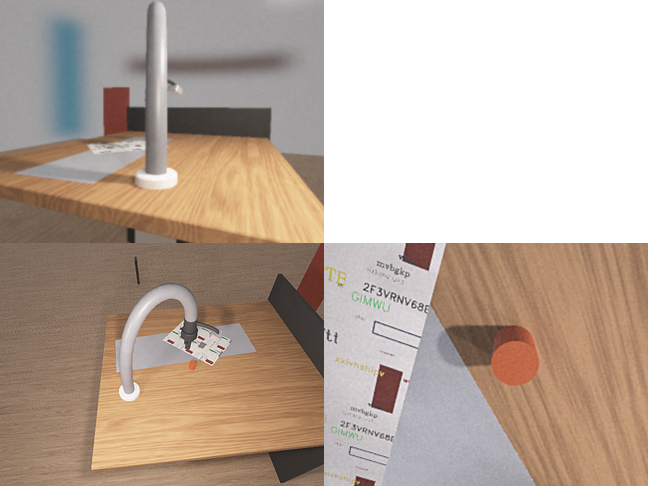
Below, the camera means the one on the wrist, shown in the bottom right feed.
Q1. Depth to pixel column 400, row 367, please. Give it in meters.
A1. 0.234 m

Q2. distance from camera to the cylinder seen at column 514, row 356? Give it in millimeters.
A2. 186 mm

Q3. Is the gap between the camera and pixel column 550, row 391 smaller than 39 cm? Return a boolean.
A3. true

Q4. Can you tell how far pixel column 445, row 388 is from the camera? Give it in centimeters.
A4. 23.8 cm

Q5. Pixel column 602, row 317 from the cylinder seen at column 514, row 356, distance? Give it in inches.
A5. 2.9 in

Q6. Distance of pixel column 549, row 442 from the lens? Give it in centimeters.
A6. 25.1 cm

